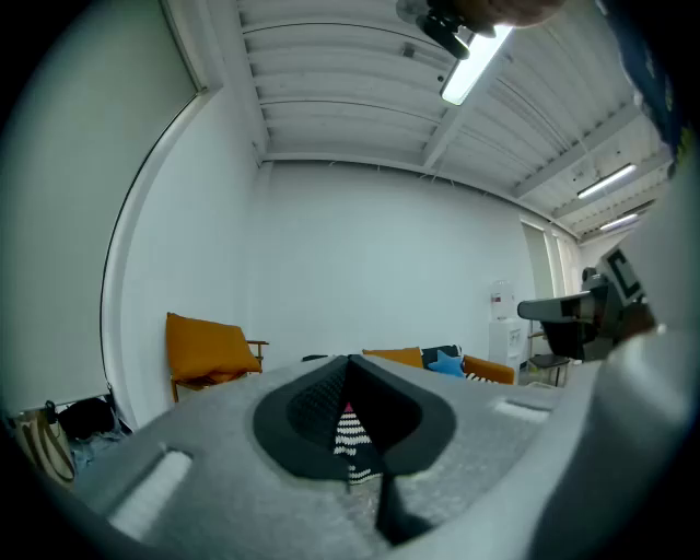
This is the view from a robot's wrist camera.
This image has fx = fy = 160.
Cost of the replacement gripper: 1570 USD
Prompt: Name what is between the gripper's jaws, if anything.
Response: A black and white striped knitted item

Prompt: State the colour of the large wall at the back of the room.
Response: The back wall is white.

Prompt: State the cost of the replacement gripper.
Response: The replacement gripper costs 1570 USD.

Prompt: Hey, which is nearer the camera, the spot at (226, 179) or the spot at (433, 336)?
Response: The spot at (226, 179)

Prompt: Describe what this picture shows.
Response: A fisheye view from a gripper shows a white-walled room with orange seating, a water dispenser and ceiling lights, with a striped knitted item between the gripper's dark jaws.

